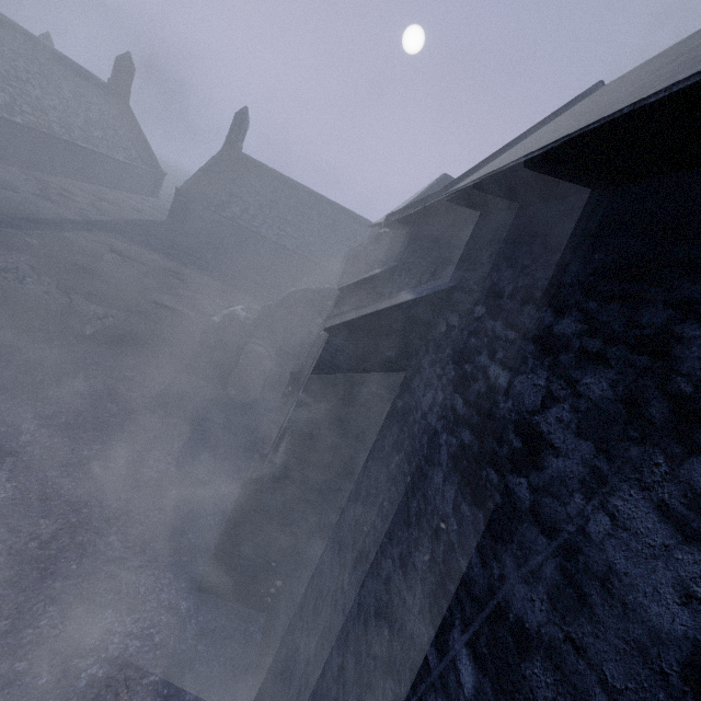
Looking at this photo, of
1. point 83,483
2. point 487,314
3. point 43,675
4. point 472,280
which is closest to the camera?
point 487,314

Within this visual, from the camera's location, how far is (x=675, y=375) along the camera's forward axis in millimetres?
1407

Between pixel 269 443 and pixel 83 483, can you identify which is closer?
pixel 83 483

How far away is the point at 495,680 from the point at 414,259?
6.34m

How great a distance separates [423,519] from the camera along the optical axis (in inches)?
104

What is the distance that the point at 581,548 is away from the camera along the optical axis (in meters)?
1.46

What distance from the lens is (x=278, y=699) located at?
373cm

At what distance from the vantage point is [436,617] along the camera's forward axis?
207 centimetres

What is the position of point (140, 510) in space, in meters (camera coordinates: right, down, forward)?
(-3.79, 2.90, 6.33)

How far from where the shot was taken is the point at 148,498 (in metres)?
6.62

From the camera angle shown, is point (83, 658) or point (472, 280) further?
point (83, 658)

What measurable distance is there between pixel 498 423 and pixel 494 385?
335 mm

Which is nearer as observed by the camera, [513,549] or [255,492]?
[513,549]

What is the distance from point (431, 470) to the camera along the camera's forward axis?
2.85 m

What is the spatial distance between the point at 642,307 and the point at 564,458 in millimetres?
817

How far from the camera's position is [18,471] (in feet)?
19.5

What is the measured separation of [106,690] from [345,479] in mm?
3667

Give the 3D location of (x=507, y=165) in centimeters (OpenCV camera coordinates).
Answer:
(122, -143, 272)

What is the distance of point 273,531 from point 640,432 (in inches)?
200

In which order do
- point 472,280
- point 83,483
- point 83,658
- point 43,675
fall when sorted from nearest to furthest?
point 472,280, point 43,675, point 83,658, point 83,483

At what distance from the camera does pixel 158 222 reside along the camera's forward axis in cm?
3064

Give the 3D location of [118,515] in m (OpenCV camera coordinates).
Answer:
(-4.02, 2.86, 6.08)

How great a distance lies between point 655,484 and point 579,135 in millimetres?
1746
